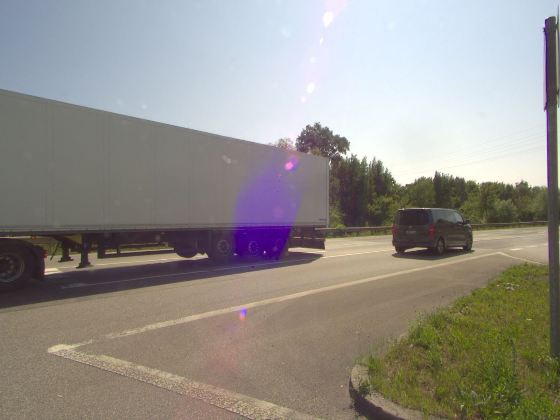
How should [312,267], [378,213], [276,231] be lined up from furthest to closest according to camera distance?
1. [378,213]
2. [276,231]
3. [312,267]

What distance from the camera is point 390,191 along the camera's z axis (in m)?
59.5

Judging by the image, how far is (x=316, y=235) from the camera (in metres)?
15.2

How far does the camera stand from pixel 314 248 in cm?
1548

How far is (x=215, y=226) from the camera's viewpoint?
10575 mm

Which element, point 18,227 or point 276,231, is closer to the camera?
point 18,227

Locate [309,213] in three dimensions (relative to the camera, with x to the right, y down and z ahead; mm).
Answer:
(1160, 136, 13921)

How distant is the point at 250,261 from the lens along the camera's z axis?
11.8 metres

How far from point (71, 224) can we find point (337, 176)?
1915 inches

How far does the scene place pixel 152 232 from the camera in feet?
31.6

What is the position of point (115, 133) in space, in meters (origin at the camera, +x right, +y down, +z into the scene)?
(-4.10, -1.82, 8.40)

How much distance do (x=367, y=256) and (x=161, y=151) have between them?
907cm

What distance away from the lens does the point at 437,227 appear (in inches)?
559

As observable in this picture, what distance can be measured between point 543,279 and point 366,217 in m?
42.7

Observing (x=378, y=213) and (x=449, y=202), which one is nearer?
(x=378, y=213)

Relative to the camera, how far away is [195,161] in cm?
1009

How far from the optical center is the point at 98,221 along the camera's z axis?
834 centimetres

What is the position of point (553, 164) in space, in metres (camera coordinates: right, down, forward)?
(2.48, -0.40, 3.26)

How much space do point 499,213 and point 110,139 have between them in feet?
216

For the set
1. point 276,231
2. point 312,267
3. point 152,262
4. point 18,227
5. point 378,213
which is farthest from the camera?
point 378,213

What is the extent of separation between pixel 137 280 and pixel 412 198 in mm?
63373

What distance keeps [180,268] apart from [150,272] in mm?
894

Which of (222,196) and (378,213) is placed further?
(378,213)
